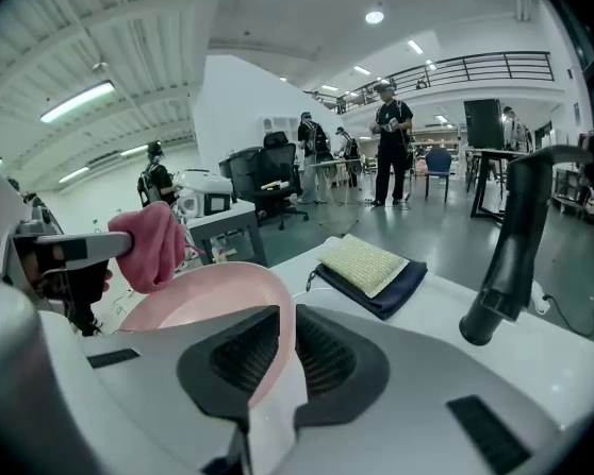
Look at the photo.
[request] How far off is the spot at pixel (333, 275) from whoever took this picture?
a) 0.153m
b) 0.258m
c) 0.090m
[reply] b) 0.258m
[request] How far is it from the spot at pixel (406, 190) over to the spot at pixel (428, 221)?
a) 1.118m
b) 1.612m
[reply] b) 1.612m
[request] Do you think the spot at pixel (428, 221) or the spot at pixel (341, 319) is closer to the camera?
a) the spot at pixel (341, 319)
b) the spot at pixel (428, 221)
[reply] a) the spot at pixel (341, 319)
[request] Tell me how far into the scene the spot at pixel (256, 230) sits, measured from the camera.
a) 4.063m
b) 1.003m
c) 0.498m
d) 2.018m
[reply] b) 1.003m
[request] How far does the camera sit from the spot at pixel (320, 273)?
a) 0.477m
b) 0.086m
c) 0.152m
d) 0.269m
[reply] d) 0.269m
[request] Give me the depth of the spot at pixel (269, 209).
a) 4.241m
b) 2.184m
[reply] b) 2.184m
